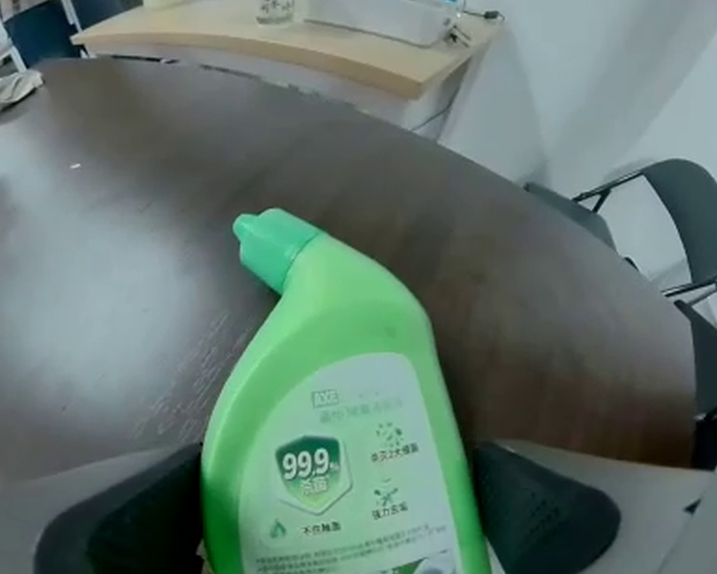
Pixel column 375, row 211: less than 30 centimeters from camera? Yes.
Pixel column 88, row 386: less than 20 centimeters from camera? Yes.
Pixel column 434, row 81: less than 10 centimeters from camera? No.
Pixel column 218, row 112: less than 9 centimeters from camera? No.
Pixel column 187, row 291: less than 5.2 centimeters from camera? No.
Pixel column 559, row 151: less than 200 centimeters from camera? Yes.
